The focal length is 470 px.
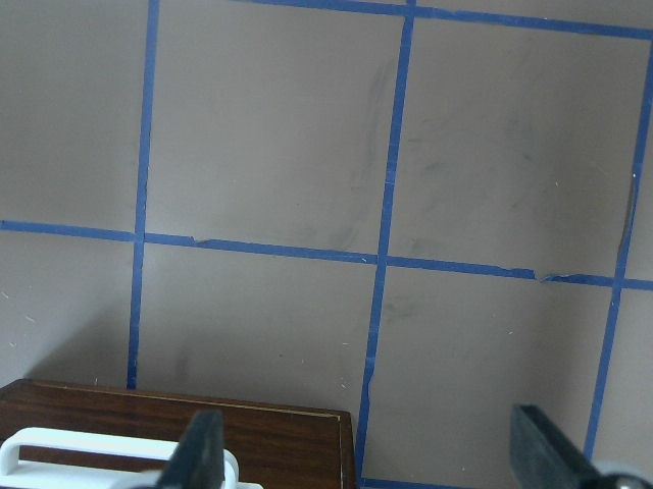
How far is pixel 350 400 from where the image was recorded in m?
0.493

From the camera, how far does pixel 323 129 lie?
1.520ft

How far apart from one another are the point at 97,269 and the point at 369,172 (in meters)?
0.294

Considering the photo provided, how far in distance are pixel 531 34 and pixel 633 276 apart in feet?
0.859

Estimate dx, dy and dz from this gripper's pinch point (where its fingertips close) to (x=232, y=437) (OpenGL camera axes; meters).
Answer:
(-0.100, -0.116, -0.262)

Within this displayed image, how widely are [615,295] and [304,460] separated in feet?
1.137

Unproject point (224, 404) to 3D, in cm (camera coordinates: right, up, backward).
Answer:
(-10.9, -16.6, -47.9)

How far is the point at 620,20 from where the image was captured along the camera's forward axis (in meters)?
0.448

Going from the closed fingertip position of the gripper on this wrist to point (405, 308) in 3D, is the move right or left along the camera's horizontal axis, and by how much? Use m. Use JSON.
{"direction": "right", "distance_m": 0.064}

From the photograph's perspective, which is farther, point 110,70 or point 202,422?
point 110,70

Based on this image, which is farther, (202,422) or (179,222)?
(179,222)

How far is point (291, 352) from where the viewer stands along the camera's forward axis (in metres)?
0.489

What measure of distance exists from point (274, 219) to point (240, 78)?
0.462 feet

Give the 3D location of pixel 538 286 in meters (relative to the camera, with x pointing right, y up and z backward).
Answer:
(0.208, -0.046, -0.477)

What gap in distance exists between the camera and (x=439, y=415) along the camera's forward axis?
1.620 ft

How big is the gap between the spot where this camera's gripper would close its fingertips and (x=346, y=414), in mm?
350

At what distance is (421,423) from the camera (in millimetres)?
495

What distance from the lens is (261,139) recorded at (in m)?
0.465

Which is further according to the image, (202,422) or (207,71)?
(207,71)

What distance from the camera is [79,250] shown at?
48.0cm

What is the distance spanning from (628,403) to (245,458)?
0.394 m

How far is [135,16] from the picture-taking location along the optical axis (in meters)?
0.454

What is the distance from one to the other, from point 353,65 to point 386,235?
0.554 ft

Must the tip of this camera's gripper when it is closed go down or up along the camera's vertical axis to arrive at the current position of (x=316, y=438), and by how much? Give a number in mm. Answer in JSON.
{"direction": "down", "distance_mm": 122}

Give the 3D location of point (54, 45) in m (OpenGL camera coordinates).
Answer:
(-0.271, 0.192, -0.458)
